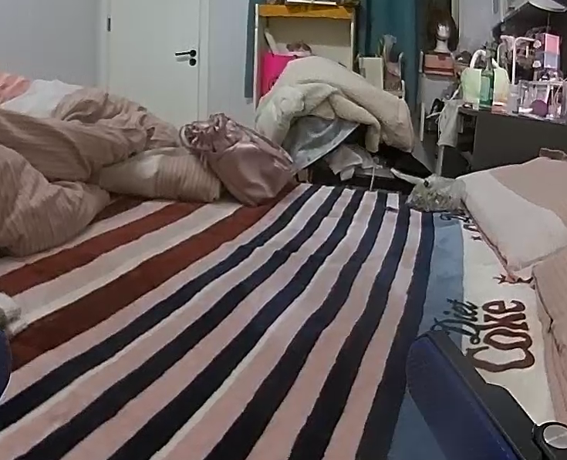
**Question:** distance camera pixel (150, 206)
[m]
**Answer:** Depth: 1.12 m.

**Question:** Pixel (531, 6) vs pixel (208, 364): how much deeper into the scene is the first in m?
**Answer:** 1.27 m more distance.

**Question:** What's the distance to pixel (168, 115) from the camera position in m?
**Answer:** That's 3.36 m.

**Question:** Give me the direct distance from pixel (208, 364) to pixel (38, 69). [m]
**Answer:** roughly 3.01 m

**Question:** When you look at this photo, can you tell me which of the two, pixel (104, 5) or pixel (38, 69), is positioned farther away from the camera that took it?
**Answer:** That's pixel (104, 5).

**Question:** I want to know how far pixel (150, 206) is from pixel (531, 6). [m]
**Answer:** Somewhere around 1.90 m.

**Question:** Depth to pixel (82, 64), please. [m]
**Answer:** I'd estimate 3.22 m.

